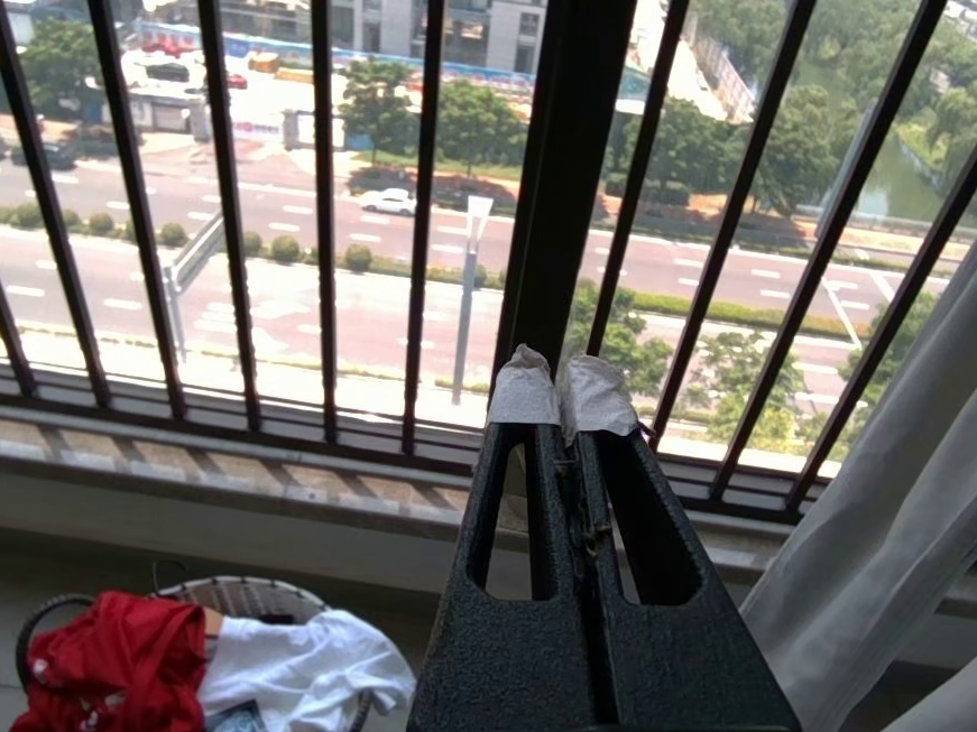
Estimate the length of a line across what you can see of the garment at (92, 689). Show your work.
Real size ~ 17.3 cm
Opposite edges: (29, 689), (196, 689)
Size in pixels = 196 - 29 = 167 px
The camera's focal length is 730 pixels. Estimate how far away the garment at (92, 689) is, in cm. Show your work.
Distance = focal length * real size / size in pixels = 730 * 17.3 / 167 = 75.6 cm
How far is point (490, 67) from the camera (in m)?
0.829
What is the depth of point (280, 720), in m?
0.804
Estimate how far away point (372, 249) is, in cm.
99.0
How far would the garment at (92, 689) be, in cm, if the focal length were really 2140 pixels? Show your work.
Distance = focal length * real size / size in pixels = 2140 * 17.3 / 167 = 221.7 cm
